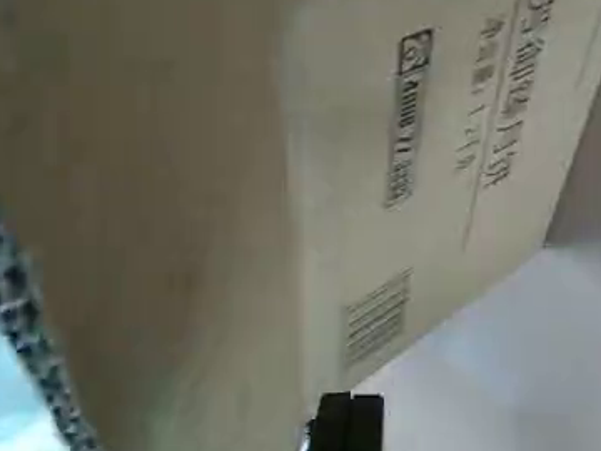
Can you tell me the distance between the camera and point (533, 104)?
285 millimetres

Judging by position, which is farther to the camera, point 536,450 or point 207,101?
point 536,450

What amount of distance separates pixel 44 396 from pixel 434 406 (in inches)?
20.88

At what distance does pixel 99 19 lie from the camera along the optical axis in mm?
124

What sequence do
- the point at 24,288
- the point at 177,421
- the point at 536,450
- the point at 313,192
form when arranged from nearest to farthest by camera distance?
1. the point at 24,288
2. the point at 177,421
3. the point at 313,192
4. the point at 536,450

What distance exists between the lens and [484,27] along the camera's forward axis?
0.23m

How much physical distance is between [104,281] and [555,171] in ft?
0.91

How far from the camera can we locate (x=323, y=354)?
27.3 cm

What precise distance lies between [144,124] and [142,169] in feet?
0.03

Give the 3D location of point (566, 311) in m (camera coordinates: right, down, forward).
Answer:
(0.175, 0.057, 0.410)

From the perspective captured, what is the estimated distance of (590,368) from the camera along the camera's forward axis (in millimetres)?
413

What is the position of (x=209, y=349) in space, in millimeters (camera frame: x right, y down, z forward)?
(-26, 36, 197)

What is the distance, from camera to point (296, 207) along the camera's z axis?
214 millimetres

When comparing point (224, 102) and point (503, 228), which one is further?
point (503, 228)

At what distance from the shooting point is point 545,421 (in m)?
0.48

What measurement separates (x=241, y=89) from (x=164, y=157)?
27 millimetres

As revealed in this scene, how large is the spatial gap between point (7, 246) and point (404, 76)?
0.13m

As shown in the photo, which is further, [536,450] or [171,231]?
[536,450]

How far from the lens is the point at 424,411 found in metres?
0.65

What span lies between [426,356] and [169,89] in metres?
0.50

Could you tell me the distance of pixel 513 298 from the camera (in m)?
0.45

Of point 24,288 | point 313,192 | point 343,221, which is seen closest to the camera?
point 24,288

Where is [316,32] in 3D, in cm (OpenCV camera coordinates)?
(0.4, -5.3, 17.6)
